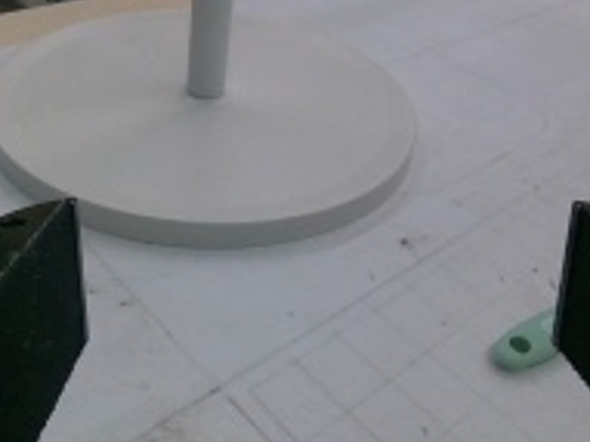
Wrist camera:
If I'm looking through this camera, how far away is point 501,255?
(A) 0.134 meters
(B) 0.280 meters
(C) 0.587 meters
(B) 0.280 meters
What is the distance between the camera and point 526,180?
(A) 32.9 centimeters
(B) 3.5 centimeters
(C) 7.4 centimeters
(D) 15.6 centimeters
(A) 32.9 centimeters
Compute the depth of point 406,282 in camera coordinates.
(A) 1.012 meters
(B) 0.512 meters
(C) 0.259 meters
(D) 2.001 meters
(C) 0.259 meters
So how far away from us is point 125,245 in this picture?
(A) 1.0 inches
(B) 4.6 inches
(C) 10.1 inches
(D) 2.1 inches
(C) 10.1 inches
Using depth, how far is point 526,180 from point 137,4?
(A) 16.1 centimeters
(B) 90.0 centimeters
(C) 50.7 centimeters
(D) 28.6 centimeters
(D) 28.6 centimeters
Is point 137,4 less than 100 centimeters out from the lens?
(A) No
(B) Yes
(B) Yes
